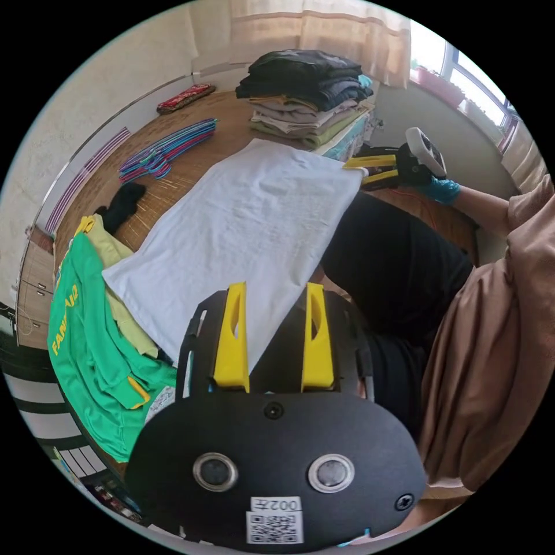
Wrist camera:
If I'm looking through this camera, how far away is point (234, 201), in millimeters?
Approx. 335 mm
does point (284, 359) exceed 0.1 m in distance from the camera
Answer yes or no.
Yes
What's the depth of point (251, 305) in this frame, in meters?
Approx. 0.251 m
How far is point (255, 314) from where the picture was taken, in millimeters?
Approx. 244 mm
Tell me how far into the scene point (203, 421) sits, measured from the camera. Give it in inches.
Approx. 1.6 in
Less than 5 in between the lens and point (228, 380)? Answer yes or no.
Yes
